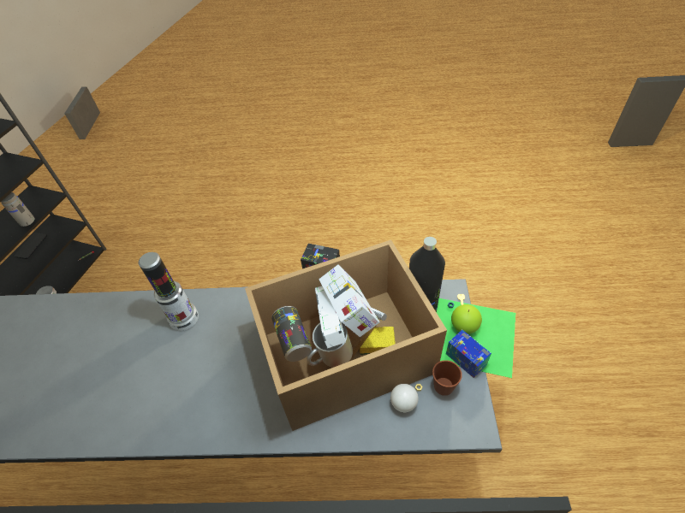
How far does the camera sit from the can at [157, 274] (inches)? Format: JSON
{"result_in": 46.5}
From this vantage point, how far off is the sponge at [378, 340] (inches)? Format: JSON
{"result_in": 49.3}
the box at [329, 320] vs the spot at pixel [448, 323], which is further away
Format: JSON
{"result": "spot at pixel [448, 323]"}
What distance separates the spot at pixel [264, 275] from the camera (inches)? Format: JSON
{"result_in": 91.4}
